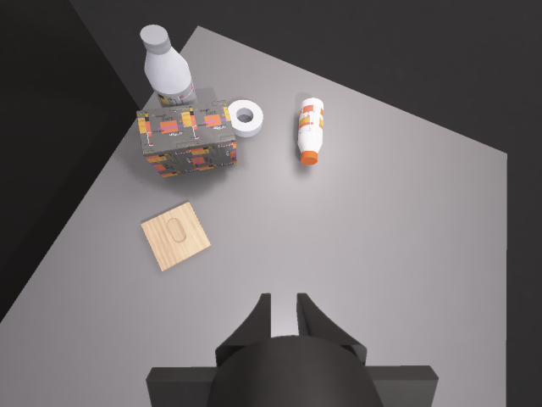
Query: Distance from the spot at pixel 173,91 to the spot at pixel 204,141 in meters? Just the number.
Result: 0.081
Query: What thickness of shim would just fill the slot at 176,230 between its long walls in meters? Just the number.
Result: 0.020
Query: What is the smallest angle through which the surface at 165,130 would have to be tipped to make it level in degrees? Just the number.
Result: 0
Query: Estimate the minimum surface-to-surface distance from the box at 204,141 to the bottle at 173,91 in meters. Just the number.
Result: 0.012
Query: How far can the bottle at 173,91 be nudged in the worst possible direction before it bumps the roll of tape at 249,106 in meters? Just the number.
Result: 0.046
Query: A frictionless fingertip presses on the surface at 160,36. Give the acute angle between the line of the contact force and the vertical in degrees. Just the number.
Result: 0
